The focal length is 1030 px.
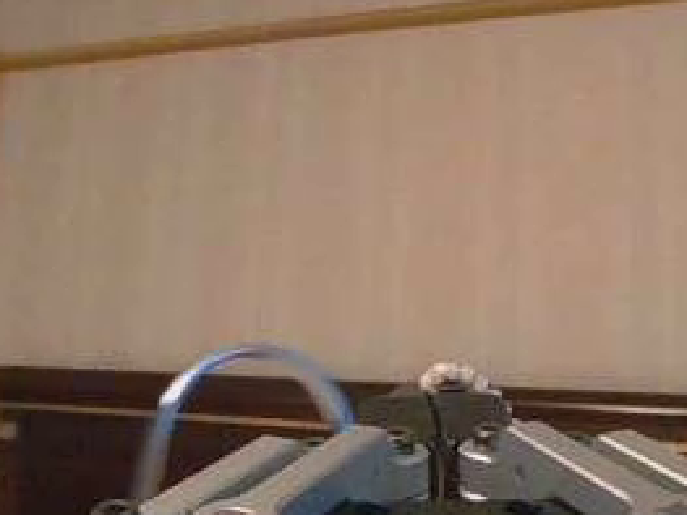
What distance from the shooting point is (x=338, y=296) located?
2193mm

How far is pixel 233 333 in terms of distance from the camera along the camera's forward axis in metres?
2.28

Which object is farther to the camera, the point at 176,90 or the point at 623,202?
the point at 176,90

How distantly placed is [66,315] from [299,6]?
91.9cm

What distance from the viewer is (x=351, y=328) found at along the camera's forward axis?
2.17 metres

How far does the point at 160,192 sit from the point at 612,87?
107.1 centimetres

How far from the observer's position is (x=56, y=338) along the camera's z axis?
2.50 meters

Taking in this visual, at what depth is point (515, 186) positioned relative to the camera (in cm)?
205.7

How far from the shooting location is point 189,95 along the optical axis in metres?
2.45

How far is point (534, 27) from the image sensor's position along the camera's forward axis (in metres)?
2.09

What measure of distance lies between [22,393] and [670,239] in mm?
1487

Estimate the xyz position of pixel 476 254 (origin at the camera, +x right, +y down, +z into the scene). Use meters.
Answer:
(0.269, -0.008, 2.072)

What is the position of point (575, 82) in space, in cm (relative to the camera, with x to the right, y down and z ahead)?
(46.7, -35.2, 203.2)

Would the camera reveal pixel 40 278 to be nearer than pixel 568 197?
No

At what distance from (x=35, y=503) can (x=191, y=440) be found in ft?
1.43

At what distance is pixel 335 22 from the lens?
2292 mm

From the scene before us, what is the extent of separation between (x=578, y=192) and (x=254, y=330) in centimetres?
75.6

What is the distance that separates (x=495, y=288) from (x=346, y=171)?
0.43 metres

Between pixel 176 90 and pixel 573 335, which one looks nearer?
pixel 573 335

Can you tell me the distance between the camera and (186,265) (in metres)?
2.37

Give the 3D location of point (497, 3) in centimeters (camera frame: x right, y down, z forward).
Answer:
(32.5, -53.4, 212.7)
